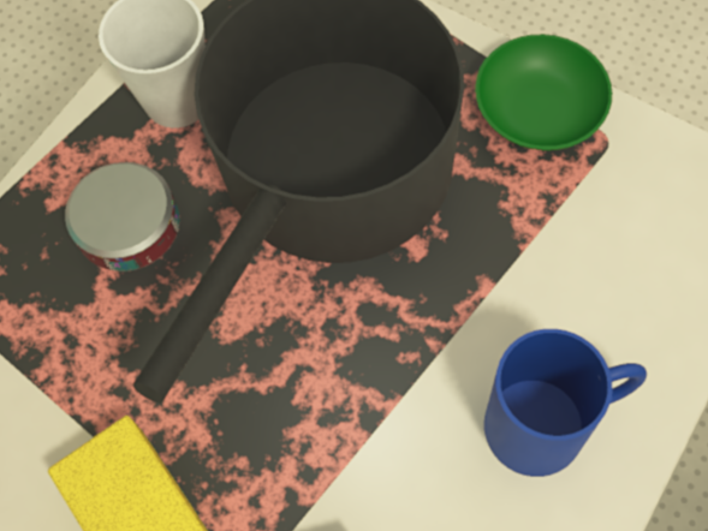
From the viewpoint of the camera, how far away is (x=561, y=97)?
85.7 cm

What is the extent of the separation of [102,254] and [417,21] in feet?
1.003

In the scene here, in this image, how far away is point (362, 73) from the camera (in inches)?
34.50

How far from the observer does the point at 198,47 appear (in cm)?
78.5

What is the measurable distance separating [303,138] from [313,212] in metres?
0.149

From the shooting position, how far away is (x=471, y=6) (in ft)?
5.600

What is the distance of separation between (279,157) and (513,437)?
0.321 meters

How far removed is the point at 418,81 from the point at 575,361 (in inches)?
11.56

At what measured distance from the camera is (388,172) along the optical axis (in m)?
0.836

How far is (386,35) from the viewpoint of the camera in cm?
83.1

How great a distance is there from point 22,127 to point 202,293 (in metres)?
1.109

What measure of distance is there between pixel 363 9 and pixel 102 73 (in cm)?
24.7

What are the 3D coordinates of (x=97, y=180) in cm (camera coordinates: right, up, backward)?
(-20.4, 6.8, -81.0)

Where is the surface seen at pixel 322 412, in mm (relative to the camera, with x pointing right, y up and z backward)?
(-23, -111, -762)

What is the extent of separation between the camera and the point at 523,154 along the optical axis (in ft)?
2.761

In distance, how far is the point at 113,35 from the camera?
80.8cm

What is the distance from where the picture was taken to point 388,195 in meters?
0.716

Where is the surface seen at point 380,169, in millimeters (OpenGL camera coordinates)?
(22, 80, -837)
